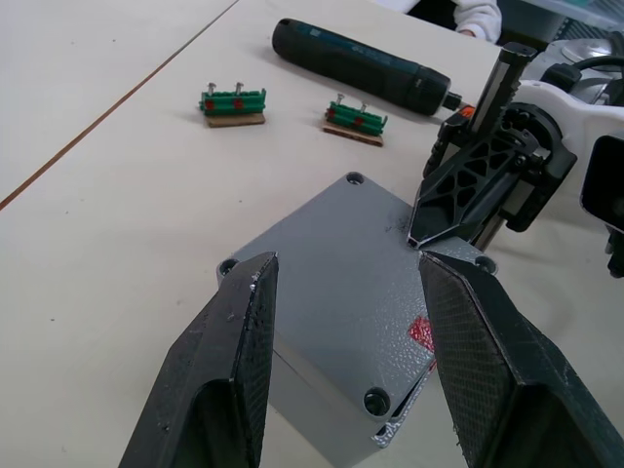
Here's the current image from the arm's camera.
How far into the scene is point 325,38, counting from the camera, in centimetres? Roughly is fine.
roughly 34 centimetres

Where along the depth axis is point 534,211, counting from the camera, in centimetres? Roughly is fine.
roughly 18 centimetres

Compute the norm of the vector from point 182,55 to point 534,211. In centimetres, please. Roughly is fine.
roughly 29 centimetres

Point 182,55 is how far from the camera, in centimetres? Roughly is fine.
roughly 32 centimetres

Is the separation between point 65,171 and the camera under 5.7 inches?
no

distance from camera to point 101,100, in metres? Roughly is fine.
roughly 0.25 metres

